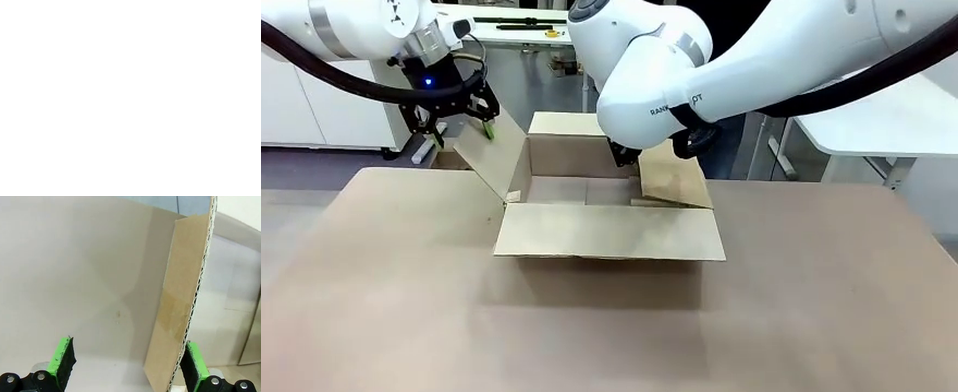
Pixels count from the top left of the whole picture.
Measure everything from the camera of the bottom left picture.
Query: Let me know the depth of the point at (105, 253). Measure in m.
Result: 0.288
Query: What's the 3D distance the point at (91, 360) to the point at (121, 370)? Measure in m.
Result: 0.057
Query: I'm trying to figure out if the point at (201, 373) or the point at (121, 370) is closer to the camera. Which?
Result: point at (201, 373)
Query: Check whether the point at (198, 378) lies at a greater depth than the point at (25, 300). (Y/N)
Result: N
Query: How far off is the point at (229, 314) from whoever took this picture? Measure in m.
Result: 0.352
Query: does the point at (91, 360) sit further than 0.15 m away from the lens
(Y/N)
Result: Y
